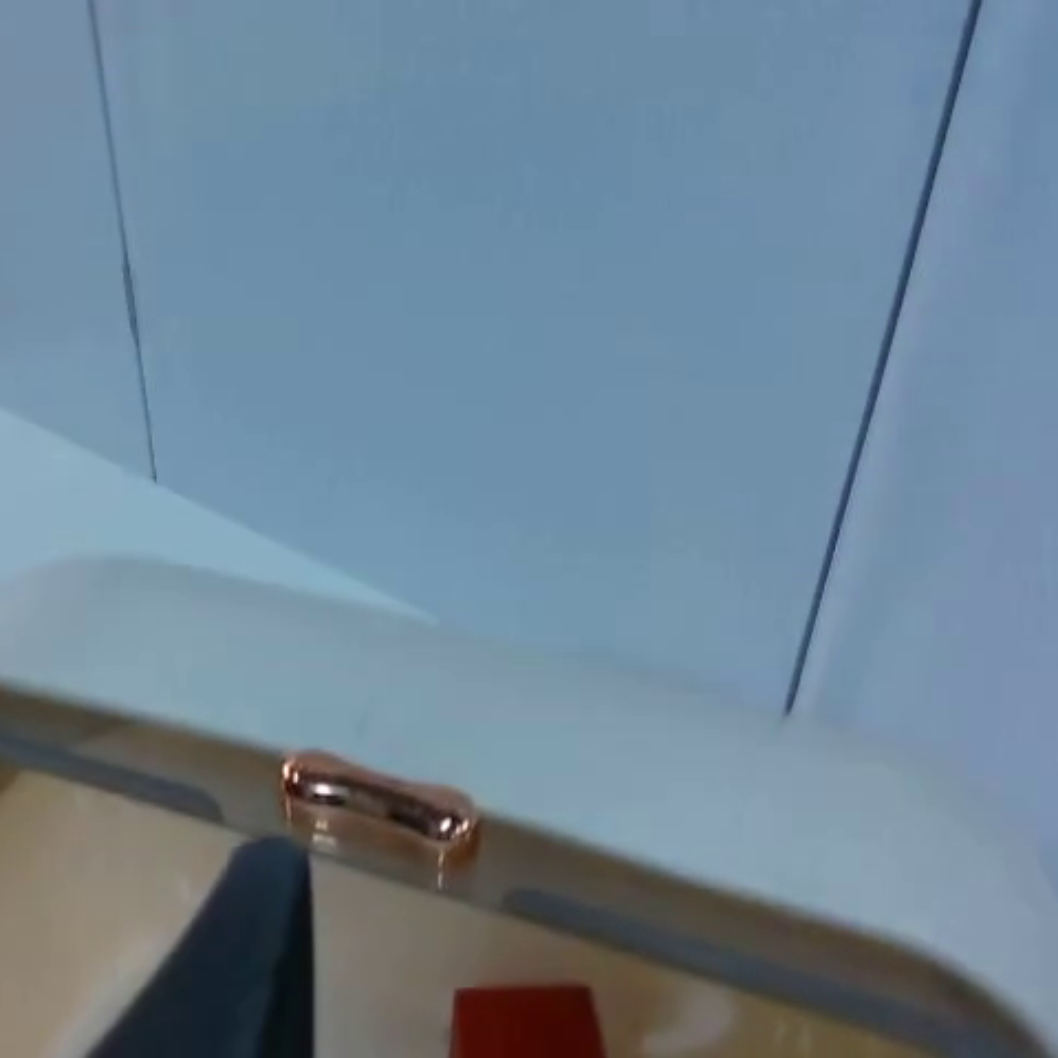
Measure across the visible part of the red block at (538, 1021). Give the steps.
Real size ≈ 5.3 cm
Edges: (452, 1021), (596, 1021)
Size in pixels = 596 - 452 = 144 px
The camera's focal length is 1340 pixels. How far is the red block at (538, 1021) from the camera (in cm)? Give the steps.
Distance = focal length * real size / size in pixels = 1340 * 5.3 / 144 = 49.3 cm
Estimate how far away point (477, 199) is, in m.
0.571
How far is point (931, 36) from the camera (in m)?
0.434
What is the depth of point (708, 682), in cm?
63.4
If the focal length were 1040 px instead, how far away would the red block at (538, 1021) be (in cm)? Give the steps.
Distance = focal length * real size / size in pixels = 1040 * 5.3 / 144 = 38.3 cm
